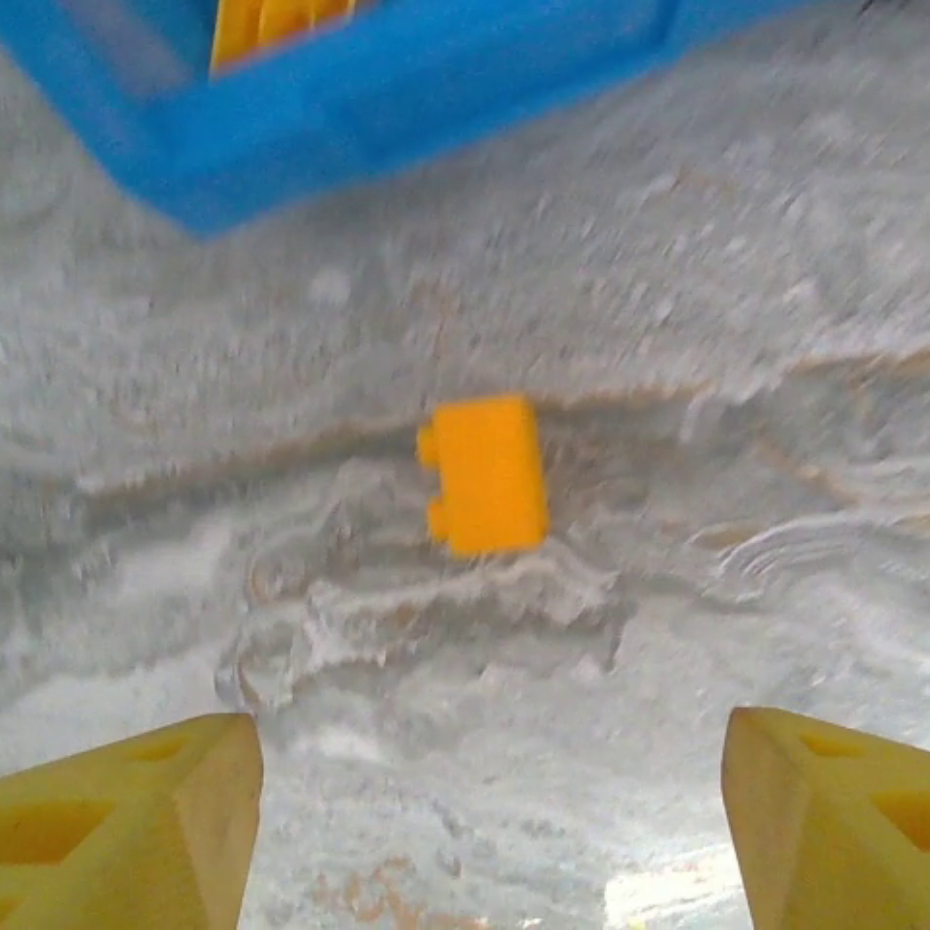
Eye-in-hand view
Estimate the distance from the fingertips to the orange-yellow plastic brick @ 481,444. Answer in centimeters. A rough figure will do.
7 centimeters
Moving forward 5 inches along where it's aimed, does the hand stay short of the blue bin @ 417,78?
no
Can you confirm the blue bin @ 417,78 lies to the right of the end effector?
no
